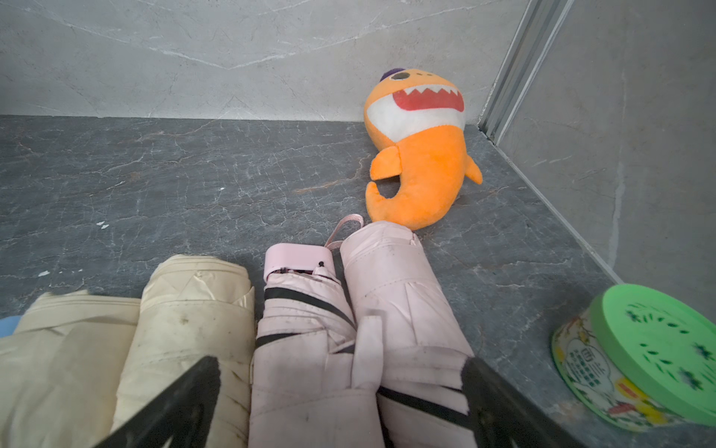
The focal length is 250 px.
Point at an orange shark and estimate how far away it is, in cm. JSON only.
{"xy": [417, 155], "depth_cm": 25.2}
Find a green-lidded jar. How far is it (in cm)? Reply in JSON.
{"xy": [638, 349], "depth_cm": 13.8}
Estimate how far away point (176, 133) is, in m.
0.354
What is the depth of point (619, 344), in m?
0.138
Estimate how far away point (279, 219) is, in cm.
25.6
